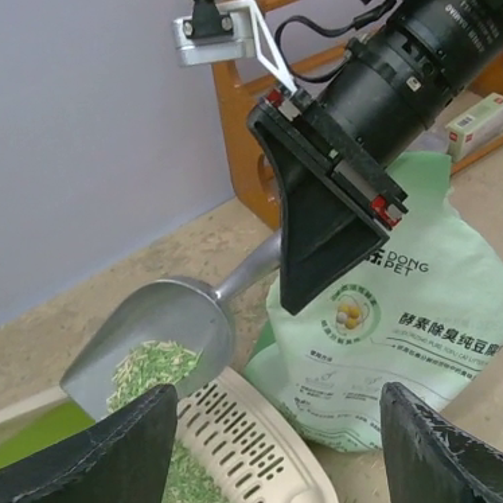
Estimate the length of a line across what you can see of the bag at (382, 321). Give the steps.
True size ≈ 22.1 cm
Endpoints: (288, 417), (474, 230)
Size in the image = √((474 - 288)² + (417 - 230)²) = 264 px
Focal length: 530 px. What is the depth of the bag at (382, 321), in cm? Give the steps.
Depth = focal length · true size / size in the image = 530 · 22.1 / 264 = 44.4 cm
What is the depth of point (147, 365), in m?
0.382
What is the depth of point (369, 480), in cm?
51.0
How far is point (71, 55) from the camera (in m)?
0.526
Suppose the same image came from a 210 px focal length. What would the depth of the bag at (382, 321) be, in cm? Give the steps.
Depth = focal length · true size / size in the image = 210 · 22.1 / 264 = 17.6 cm
